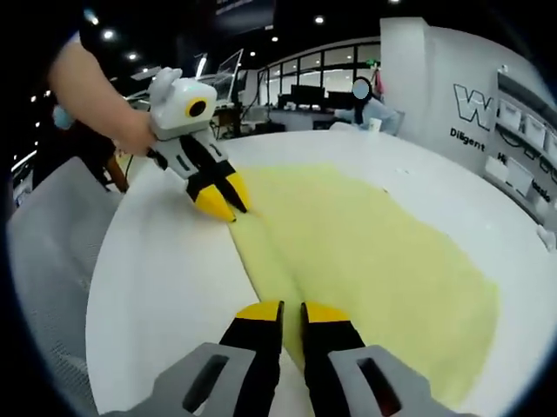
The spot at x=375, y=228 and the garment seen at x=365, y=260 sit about 48 millimetres from each other.
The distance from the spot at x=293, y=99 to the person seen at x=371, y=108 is 1364 millimetres.
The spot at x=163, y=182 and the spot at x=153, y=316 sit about 294 millimetres from each other.
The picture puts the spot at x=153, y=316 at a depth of 102 millimetres.
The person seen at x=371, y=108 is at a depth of 1431 millimetres.
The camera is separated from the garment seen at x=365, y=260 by 152 millimetres.
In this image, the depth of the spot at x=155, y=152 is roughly 182 millimetres.
